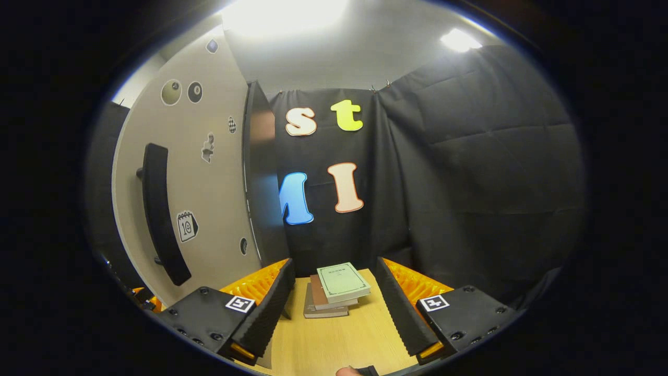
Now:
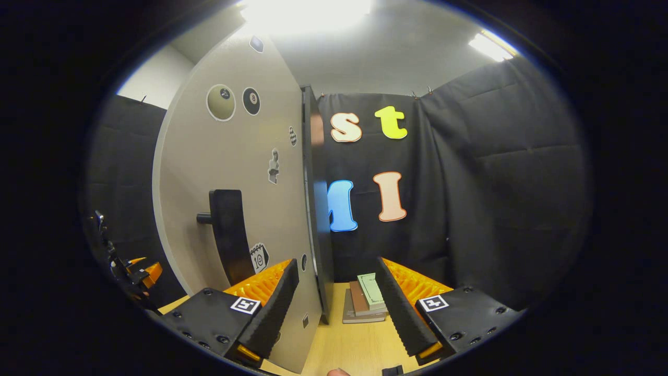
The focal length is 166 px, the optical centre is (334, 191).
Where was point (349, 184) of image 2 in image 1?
[303, 176]
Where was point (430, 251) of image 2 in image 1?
[392, 241]
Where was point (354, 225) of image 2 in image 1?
[309, 218]
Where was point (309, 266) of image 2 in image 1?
[250, 251]
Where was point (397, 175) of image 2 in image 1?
[352, 166]
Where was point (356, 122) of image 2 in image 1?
[311, 116]
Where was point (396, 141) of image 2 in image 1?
[352, 133]
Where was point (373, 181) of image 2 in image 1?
[328, 173]
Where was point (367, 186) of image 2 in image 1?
[321, 177]
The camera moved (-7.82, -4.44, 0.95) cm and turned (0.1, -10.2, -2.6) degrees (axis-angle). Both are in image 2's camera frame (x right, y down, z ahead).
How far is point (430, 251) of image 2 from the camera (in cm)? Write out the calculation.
In image 1: (392, 241)
Lens distortion: too large to triangulate
Depth: about 74.2 cm
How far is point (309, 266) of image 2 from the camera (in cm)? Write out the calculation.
In image 1: (250, 251)
Lens distortion: too large to triangulate
Depth: about 32.7 cm
